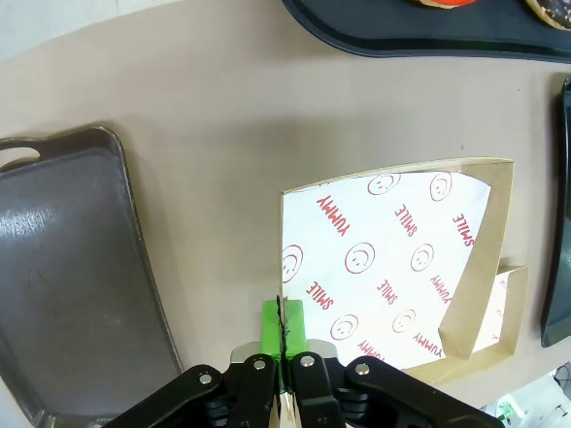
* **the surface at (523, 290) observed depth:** 390 millimetres
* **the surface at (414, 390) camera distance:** 86 millimetres
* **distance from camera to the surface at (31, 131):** 287 millimetres
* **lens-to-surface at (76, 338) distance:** 343 millimetres
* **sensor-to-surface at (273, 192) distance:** 328 millimetres
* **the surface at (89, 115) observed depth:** 291 millimetres
